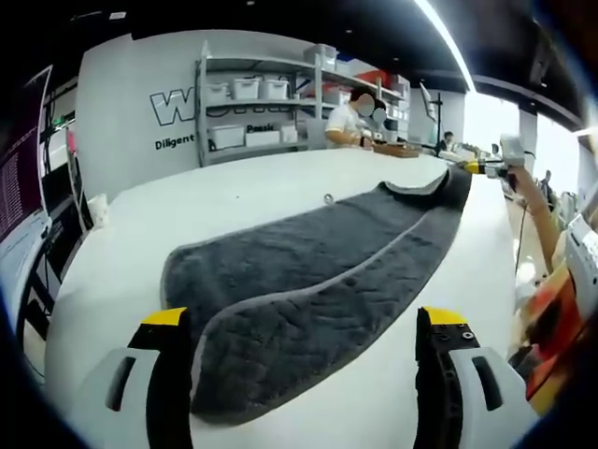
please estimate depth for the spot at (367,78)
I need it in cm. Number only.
348.9
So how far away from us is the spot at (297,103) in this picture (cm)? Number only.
219.5
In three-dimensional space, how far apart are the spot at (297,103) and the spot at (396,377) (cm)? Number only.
267.1
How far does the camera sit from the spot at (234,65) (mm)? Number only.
1718
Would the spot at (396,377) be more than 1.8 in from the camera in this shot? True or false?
true
